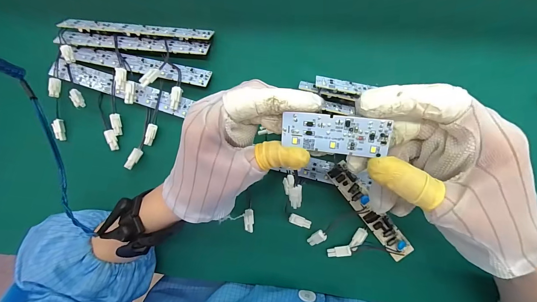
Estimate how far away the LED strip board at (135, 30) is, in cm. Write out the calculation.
Edge pixels: (58, 23), (212, 35)
Physical span ≈ 19.3 cm
Span in pixels = √((212 - 58)² + (35 - 23)²) = 154 px
Focal length ≈ 250 px
Distance from the camera = focal length · physical span / span in pixels = 250 · 19.3 / 154 = 31.3 cm
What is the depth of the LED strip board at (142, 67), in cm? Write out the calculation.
Edge pixels: (73, 51), (210, 79)
Physical span ≈ 17.3 cm
Span in pixels = √((210 - 73)² + (79 - 51)²) = 140 px
Distance from the camera = focal length · physical span / span in pixels = 250 · 17.3 / 140 = 30.9 cm
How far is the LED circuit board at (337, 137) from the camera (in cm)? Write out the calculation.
Edge pixels: (282, 129), (390, 139)
Physical span ≈ 6.7 cm
Span in pixels = √((390 - 282)² + (139 - 129)²) = 108 px
Distance from the camera = focal length · physical span / span in pixels = 250 · 6.7 / 108 = 15.5 cm
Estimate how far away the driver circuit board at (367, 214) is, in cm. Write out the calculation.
Edge pixels: (334, 166), (406, 256)
Physical span ≈ 13.0 cm
Span in pixels = √((406 - 334)² + (256 - 166)²) = 115 px
Distance from the camera = focal length · physical span / span in pixels = 250 · 13.0 / 115 = 28.3 cm
